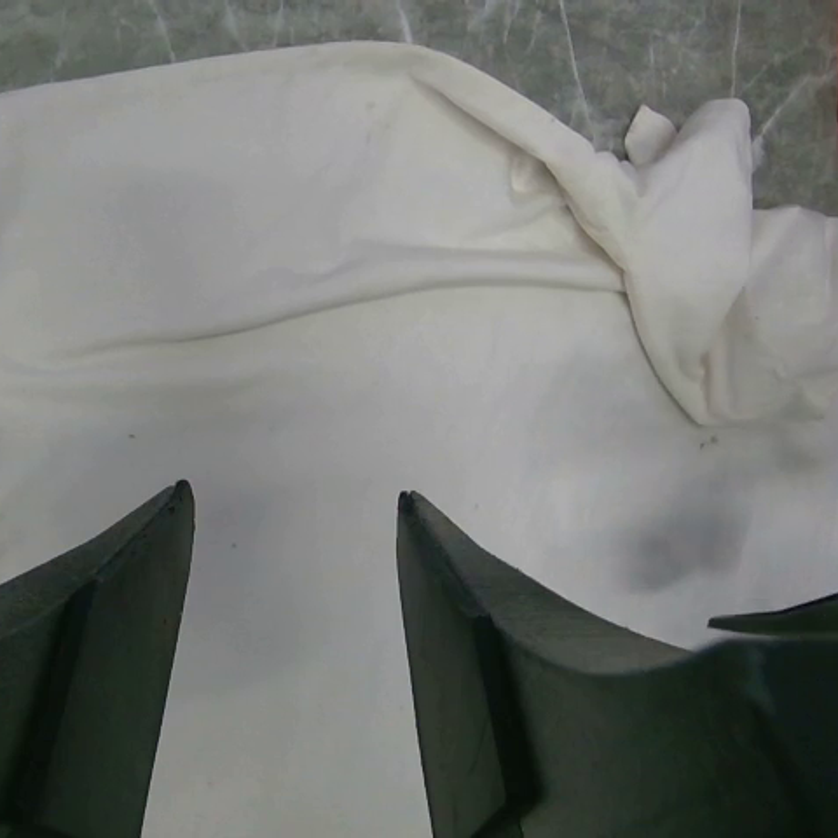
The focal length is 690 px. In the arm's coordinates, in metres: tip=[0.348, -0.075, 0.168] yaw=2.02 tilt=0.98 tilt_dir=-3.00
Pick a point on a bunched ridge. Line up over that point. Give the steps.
Bunched ridge: pixel (673, 245)
Spot straight below the gripper: (157, 474)
Gap right in the picture ≈ 0.263 m
Gap up in the picture ≈ 0.123 m
Picture right, in the arm's axes = (cos(yaw), sin(yaw)) = (cos(2.02), sin(2.02)) = (-0.434, 0.901)
Picture up, in the arm's axes = (-sin(yaw), cos(yaw)) = (-0.901, -0.434)
Move = gap right × picture right + gap up × picture up = 0.263 × (-0.434, 0.901) + 0.123 × (-0.901, -0.434) = (-0.225, 0.184) m
Target = tip + move = (0.348, -0.075) + (-0.225, 0.184) = (0.123, 0.109) m
Distance to move = √((-0.225)² + 0.184²) = 0.291 m
Lined up before the move (within 0.02 m)? 0.291 ≥ 0.02, so no
